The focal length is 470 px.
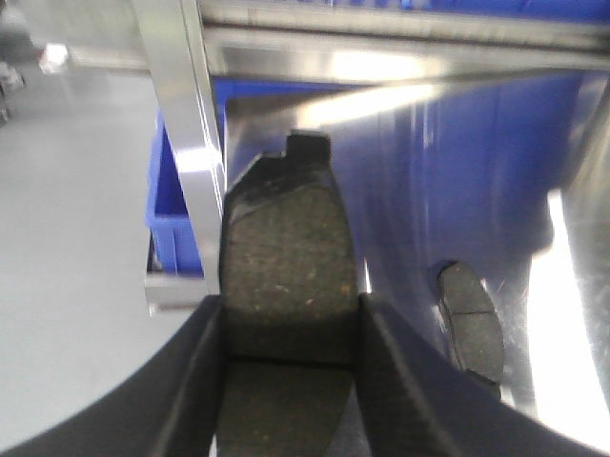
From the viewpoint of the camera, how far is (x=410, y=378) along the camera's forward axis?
0.258 feet

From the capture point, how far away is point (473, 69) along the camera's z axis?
59.5cm

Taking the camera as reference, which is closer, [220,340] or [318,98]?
[220,340]

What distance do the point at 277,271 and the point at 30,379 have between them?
4.423 feet

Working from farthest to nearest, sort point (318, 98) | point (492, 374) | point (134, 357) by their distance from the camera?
1. point (134, 357)
2. point (318, 98)
3. point (492, 374)

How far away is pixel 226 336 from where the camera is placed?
11.0 centimetres

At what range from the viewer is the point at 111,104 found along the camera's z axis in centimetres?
196.8

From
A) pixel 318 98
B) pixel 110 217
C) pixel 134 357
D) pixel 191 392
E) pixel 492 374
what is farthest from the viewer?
pixel 110 217

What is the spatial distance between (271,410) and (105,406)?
55mm

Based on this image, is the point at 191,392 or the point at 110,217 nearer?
the point at 191,392

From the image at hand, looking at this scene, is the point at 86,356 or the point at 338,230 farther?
the point at 86,356

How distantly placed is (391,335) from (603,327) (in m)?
0.341

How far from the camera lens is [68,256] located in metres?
1.435

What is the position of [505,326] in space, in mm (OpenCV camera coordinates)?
(158, 89, 354)

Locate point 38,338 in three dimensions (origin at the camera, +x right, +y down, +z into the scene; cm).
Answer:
(-68.5, 35.1, 127.0)

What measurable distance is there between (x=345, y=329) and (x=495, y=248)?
336mm

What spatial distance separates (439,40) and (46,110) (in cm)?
178.9

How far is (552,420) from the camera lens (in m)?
0.309

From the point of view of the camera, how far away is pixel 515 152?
495 millimetres

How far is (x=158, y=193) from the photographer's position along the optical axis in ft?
2.967

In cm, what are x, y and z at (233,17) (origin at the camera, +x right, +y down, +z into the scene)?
(-7.2, -22.3, 55.2)

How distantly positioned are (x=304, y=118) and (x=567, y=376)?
1.164 feet

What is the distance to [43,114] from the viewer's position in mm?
1911
